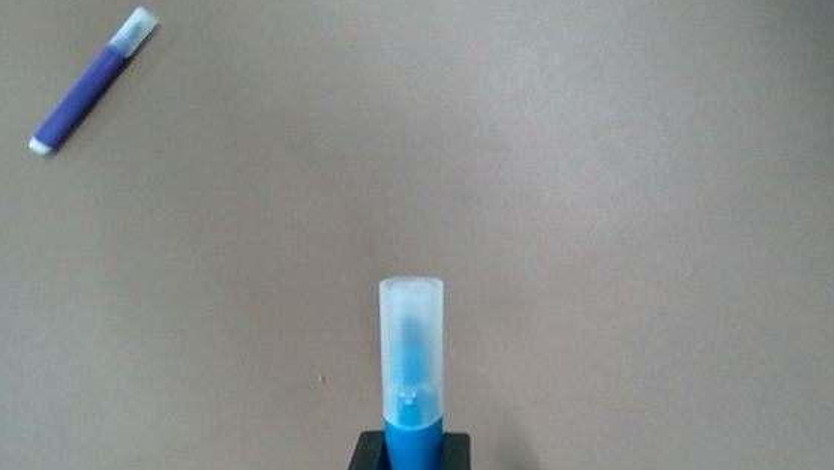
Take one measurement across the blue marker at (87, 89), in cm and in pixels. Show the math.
Physical size ≈ 13.4 cm
Opposite edges: (37, 152), (149, 13)
Size in pixels = sqrt((149 - 37)^2 + (152 - 13)^2) = 179 px
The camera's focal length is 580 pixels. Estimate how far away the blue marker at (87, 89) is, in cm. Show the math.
Depth = focal length * physical size / size in pixels = 580 * 13.4 / 179 = 43.4 cm
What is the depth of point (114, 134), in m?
0.424
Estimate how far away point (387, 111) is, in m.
0.366
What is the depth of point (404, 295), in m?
0.142
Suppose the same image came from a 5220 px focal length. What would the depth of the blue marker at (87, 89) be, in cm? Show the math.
Depth = focal length * physical size / size in pixels = 5220 * 13.4 / 179 = 390.8 cm
